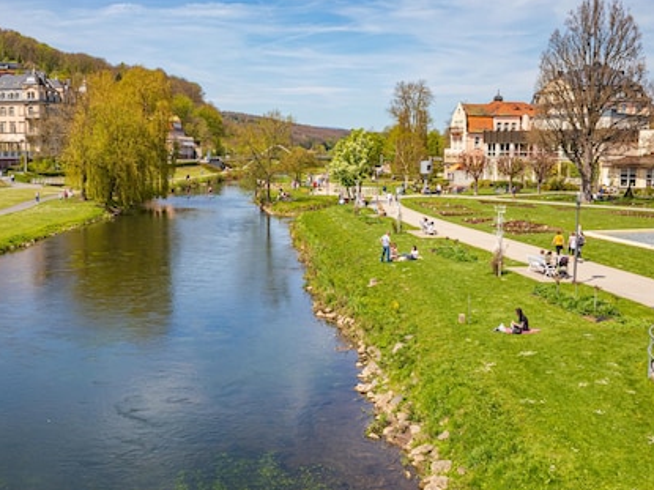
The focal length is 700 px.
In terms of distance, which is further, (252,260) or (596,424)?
(252,260)

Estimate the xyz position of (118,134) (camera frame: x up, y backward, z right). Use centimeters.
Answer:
(1088, -6793, -2047)

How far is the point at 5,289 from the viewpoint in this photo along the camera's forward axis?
34.6 metres

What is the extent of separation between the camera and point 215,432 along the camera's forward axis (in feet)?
60.0

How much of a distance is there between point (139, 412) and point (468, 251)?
2227cm

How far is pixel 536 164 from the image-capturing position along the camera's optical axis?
80169 millimetres

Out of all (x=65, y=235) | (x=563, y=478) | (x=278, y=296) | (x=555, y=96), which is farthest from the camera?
(x=555, y=96)

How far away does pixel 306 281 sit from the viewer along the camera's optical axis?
40369mm

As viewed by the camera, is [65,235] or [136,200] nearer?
[65,235]

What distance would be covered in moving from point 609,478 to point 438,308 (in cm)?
1310

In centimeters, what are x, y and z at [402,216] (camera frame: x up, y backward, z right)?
(228, -5786, 607)

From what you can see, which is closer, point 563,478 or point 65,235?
point 563,478

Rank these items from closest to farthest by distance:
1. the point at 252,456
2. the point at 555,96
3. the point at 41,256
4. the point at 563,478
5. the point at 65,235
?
1. the point at 563,478
2. the point at 252,456
3. the point at 41,256
4. the point at 65,235
5. the point at 555,96

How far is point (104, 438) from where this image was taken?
57.9ft

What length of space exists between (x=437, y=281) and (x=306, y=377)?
30.9 feet

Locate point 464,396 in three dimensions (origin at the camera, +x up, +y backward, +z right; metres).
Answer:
(-3.86, -18.24, 3.47)

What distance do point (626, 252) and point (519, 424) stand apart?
888 inches

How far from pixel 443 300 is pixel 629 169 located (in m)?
62.9

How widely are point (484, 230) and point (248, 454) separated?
1289 inches

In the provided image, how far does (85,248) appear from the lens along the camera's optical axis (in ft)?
160

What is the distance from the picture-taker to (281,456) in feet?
56.2

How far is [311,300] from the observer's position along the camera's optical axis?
35458mm

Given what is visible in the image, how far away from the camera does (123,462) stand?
53.8ft
